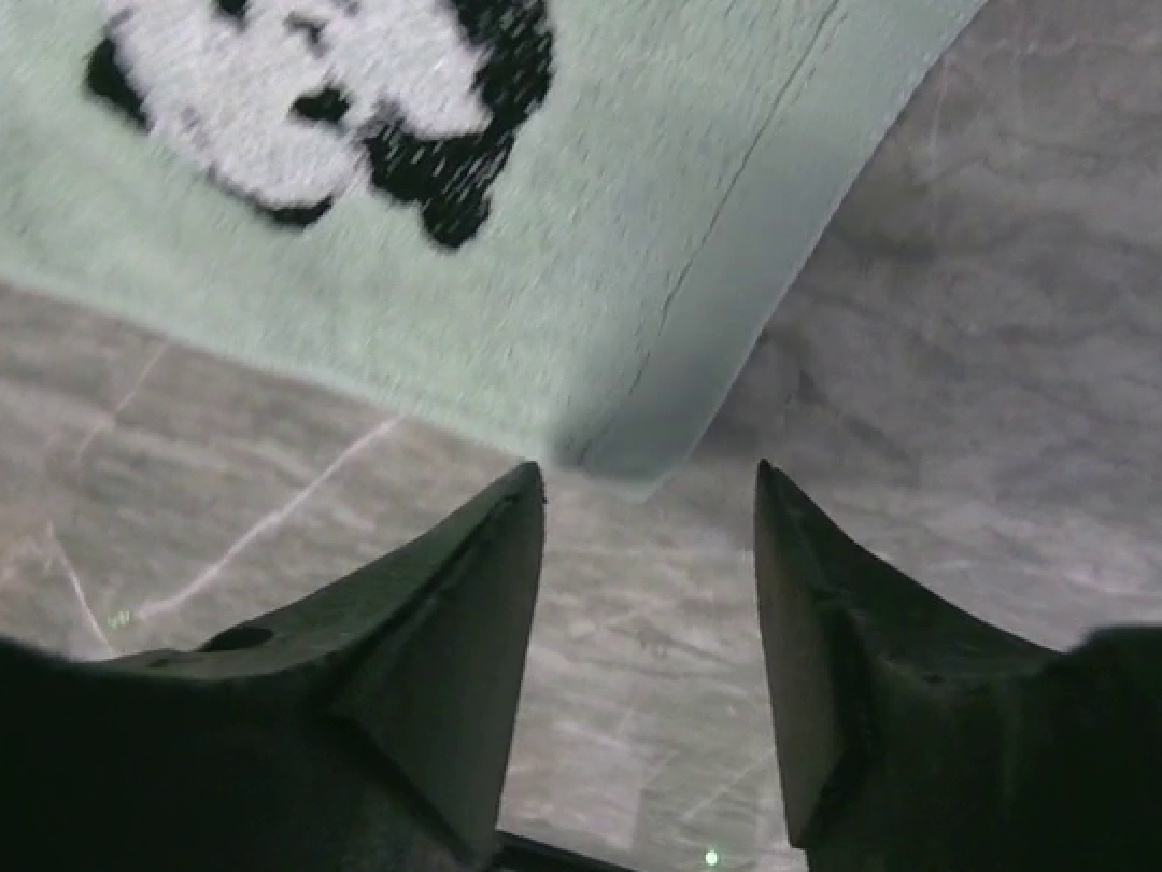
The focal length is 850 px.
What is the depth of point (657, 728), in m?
0.25
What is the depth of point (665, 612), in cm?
19.9
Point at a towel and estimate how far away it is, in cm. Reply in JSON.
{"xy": [483, 151], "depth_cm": 11.7}
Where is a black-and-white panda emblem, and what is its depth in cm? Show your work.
Position in the image: (326, 33)
Edges: (107, 18), (551, 75)
Size in pixels = sqrt((551 - 107)**2 + (75 - 18)**2) = 448 px
True size ~ 6.1 cm
Depth = focal length * true size / size in pixels = 850 * 6.1 / 448 = 11.6 cm
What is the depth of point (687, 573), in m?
0.18
